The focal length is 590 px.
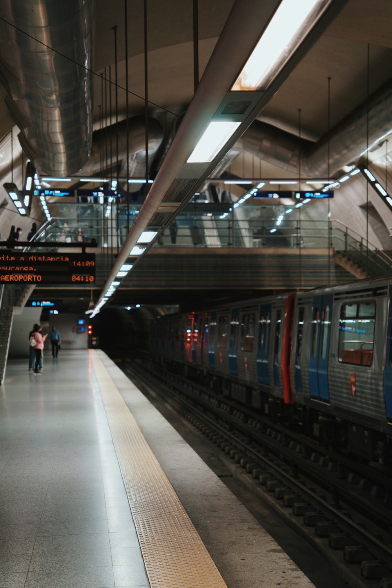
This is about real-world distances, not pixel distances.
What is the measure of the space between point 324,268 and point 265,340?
894 centimetres

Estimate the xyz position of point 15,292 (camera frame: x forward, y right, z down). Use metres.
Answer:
(20.31, -6.22, -0.06)

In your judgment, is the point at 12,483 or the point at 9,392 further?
the point at 9,392

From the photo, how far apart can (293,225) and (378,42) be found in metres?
10.6

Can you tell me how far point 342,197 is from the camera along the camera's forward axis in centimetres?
2444

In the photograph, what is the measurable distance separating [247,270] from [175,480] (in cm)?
1429

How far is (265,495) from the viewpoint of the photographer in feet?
24.5

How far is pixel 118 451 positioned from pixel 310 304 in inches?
161

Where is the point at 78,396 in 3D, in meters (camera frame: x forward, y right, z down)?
(13.63, -2.71, 2.38)

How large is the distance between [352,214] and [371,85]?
9.09 metres

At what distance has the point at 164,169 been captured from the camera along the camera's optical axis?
12.6 feet

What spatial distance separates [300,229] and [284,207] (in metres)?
1.17

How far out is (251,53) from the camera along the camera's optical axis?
212 centimetres

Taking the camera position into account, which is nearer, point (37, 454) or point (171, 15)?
point (37, 454)

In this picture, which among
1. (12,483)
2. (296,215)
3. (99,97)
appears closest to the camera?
(12,483)

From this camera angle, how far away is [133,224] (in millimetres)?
6867

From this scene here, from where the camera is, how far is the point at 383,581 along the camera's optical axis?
14.8ft

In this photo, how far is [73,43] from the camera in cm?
603

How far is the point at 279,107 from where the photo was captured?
19812mm

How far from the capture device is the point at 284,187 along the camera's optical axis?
29766 millimetres

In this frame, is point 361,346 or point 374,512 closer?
point 374,512

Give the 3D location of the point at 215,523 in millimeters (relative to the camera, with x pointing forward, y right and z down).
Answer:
(5488, 184, 2133)

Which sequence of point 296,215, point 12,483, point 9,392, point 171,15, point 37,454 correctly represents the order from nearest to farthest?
point 12,483
point 37,454
point 171,15
point 9,392
point 296,215
